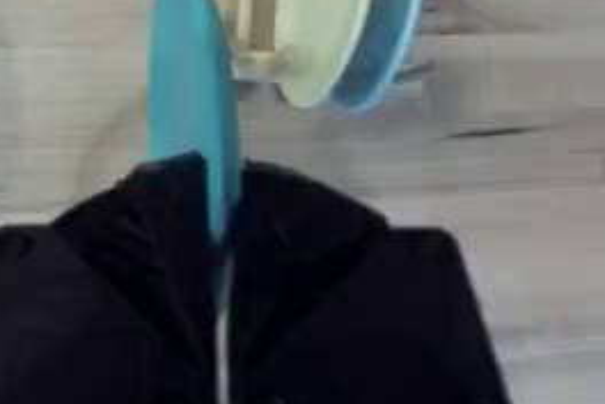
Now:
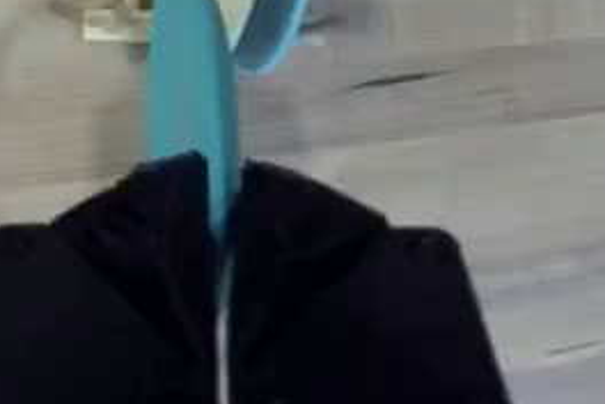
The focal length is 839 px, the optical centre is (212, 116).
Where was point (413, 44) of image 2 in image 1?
[511, 99]
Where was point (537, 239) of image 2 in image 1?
out of view
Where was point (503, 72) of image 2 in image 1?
[601, 132]
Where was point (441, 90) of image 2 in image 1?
[537, 146]
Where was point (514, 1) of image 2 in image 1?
out of view
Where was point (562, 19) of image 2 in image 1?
out of view
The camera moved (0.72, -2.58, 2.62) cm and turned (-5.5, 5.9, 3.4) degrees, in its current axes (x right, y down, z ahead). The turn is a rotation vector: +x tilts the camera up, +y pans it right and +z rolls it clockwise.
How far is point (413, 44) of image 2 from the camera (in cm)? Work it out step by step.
Same point in image 1: (511, 99)
Lens distortion: small
Without the rotation = (511, 99) rotated by (5.5, -5.9, -3.4) degrees = (415, 5)
Shift in y = 5 - 44 = -39 px
Pixels from centre = 5 - 116 = -111 px
Depth = (focal length * move down - pixels from centre * move ahead) / shift = (839 * (-2.58) - (-111) * 2.62) / (-39) = (-2164.62 - (-290.82)) / (-39) = -1873.8 / (-39) = 48.0 cm
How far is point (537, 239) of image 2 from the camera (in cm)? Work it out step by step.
Same point in image 1: out of view, so can't triangulate
Depth: about 49.7 cm
